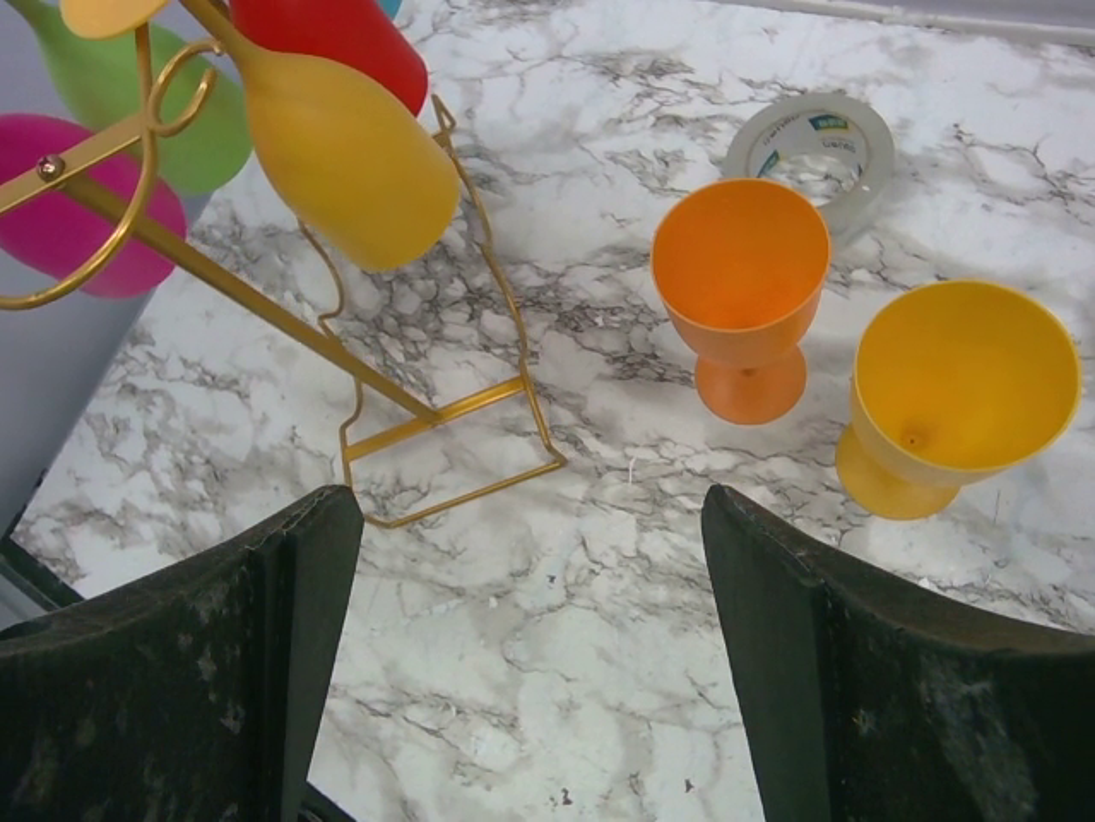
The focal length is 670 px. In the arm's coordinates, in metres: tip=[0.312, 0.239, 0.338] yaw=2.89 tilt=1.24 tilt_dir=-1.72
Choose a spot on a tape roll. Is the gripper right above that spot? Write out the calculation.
Tape roll: at (839, 127)
Where the gripper would land: (693, 610)
Offset right in the picture ≈ 0.135 m
Offset up in the picture ≈ 0.317 m
Picture right, in the arm's axes = (cos(yaw), sin(yaw)) = (cos(2.89), sin(2.89)) = (-0.969, 0.249)
Picture up, in the arm's axes = (-sin(yaw), cos(yaw)) = (-0.249, -0.969)
Move = offset right × picture right + offset up × picture up = 0.135 × (-0.969, 0.249) + 0.317 × (-0.249, -0.969) = (-0.210, -0.274) m
New position = tip + move = (0.312, 0.239) + (-0.210, -0.274) = (0.102, -0.035) m
Length of the move = √((-0.210)² + (-0.274)²) = 0.345 m
Lined up (within 0.02 m)? 0.345 ≥ 0.02, so no
